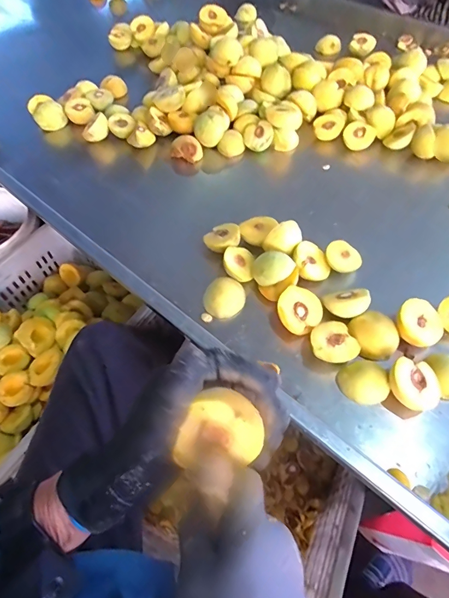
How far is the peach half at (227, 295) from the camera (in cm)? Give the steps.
Endpoints: (203, 297), (246, 297)
Real size ≈ 6.5 cm
Size in pixels = 246 - 203 = 43 px
Focal length ≈ 370 px
Distance = focal length * real size / size in pixels = 370 * 6.5 / 43 = 55.9 cm
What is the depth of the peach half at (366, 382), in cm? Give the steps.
Endpoints: (336, 382), (388, 382)
Real size ≈ 6.9 cm
Size in pixels = 388 - 336 = 52 px
Distance = focal length * real size / size in pixels = 370 * 6.9 / 52 = 49.1 cm
